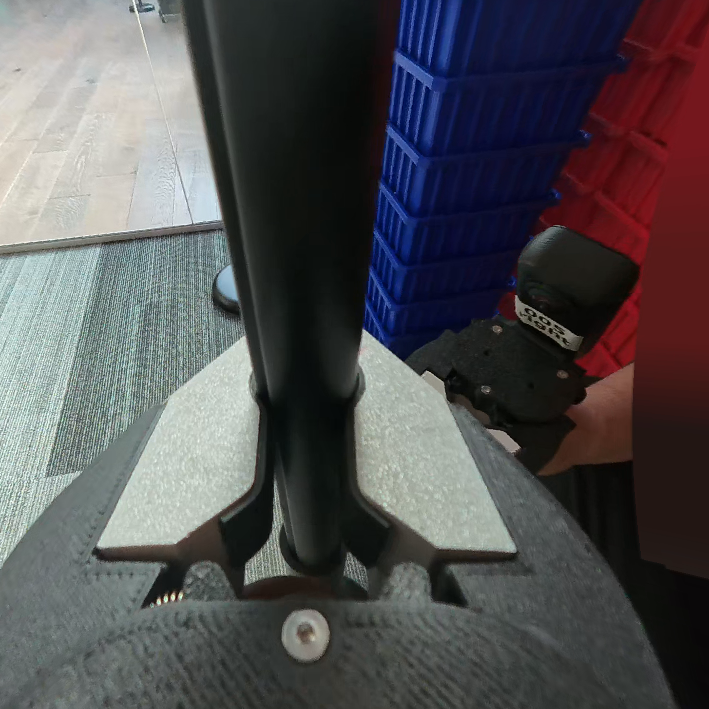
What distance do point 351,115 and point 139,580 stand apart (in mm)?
72

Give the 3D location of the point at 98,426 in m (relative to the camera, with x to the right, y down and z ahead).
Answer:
(-0.607, 0.171, 0.856)

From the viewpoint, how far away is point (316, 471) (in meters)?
0.10

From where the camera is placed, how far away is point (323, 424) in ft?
0.30

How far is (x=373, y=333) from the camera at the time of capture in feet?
3.07

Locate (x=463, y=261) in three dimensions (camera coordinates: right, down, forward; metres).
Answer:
(0.191, -0.167, 0.741)

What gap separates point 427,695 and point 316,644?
0.047 ft

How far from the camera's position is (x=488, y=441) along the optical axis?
8.7cm

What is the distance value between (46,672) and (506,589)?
6.2cm

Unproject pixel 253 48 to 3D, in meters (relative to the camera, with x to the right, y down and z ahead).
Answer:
(-0.011, -0.033, 0.043)

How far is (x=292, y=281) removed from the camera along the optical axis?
64 millimetres

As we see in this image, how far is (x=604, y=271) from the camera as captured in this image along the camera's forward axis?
0.18m

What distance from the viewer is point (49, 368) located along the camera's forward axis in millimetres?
949

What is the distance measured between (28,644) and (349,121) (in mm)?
80

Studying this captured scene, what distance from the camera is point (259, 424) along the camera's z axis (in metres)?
0.09

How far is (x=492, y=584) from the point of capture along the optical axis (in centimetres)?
6.1
